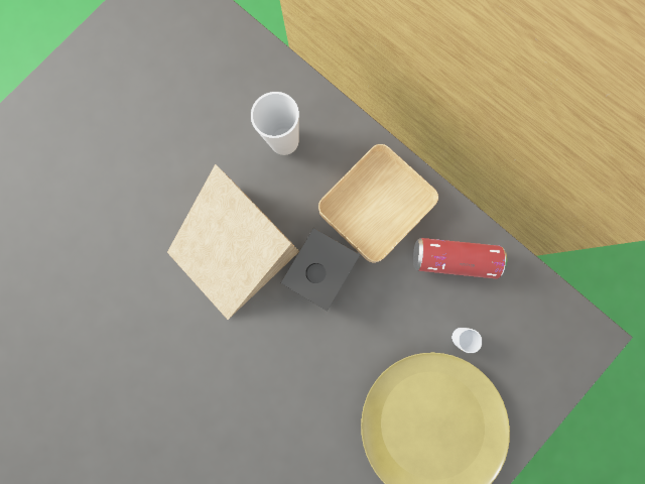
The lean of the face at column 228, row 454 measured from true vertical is 90°.
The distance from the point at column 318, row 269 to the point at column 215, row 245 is 16.8 cm.
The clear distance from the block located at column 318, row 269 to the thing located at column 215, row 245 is 0.7 cm.
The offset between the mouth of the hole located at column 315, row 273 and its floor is 2.3 cm.
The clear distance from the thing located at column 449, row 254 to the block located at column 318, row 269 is 9.1 cm.
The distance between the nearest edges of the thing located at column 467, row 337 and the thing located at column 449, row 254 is 8.2 cm.
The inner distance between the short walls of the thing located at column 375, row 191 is 15.5 cm.
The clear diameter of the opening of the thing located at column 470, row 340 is 3.4 cm.
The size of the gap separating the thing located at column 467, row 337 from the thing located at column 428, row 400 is 1.4 cm.
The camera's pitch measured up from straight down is 7°.
